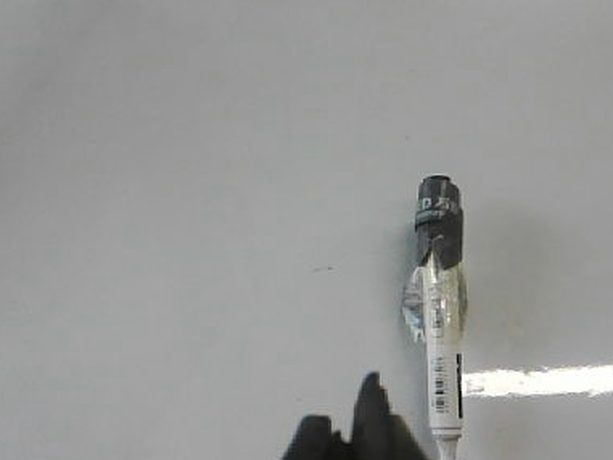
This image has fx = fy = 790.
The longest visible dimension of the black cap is 1.4in.
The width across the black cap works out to 0.8in.
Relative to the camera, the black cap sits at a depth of 13.4in.
